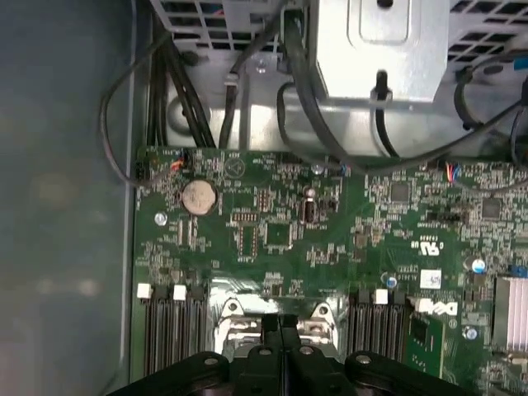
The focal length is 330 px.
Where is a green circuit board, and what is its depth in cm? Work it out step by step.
Position in the image: (275, 233)
Opposite edges: (133, 262), (502, 277)
Apparent size = √((502 - 133)² + (277 - 262)²) = 369 px
Real size ≈ 22.7 cm
Depth = focal length × real size / apparent size = 330 × 22.7 / 369 = 20.3 cm
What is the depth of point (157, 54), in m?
0.21
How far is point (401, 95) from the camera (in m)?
0.12
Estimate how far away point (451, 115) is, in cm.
21.4
